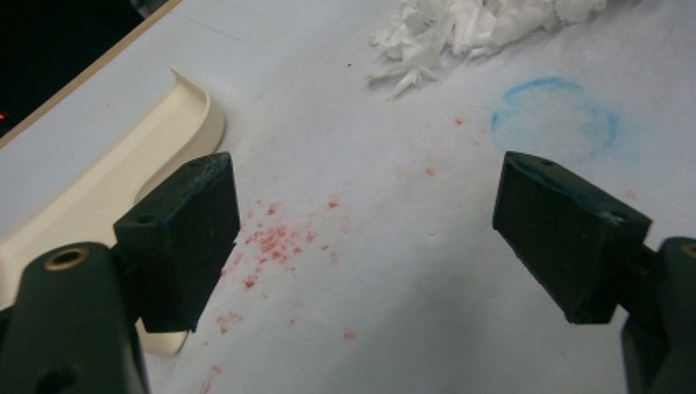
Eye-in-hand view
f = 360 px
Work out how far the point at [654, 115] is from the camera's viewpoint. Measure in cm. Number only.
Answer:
13.5
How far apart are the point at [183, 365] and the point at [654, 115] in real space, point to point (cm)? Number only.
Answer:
21.2
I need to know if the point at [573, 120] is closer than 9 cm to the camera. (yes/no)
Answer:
No
